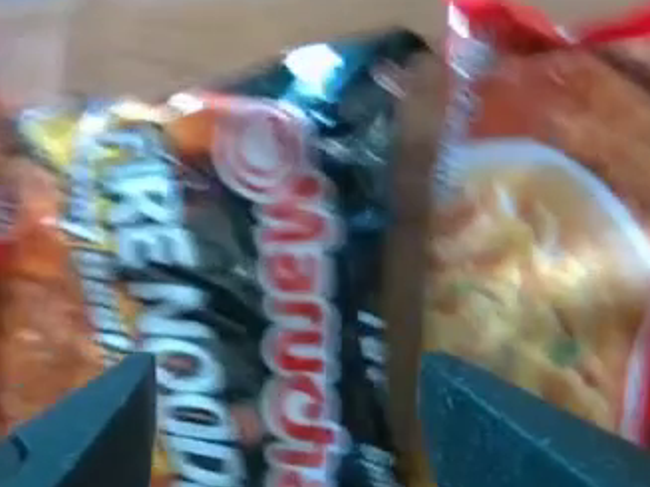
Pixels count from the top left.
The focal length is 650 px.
Operator: The spot at (486, 422) or the spot at (233, 340): which one is farther away from the camera?
Robot: The spot at (233, 340) is further away.
Operator: Measure how far the spot at (233, 340) and the spot at (56, 22) are from each other.
Robot: Somewhere around 13.6 centimeters.
Operator: The spot at (193, 442) nearer to the lens than the spot at (271, 36)?
Robot: Yes
Operator: Does the spot at (573, 476) or the spot at (56, 22) sit farther from the camera?
Robot: My answer is the spot at (56, 22).
Operator: Need depth of the spot at (509, 426) from the camera.
Robot: Depth: 7.9 centimeters.
Operator: What's the as-the-crow-flies distance from the spot at (509, 426) to the spot at (271, 36)?
Robot: I'd say 12.4 centimeters.
Operator: Measure the straight-line distance from the spot at (193, 442) to the spot at (573, 476).
Robot: My estimate is 9.2 centimeters.
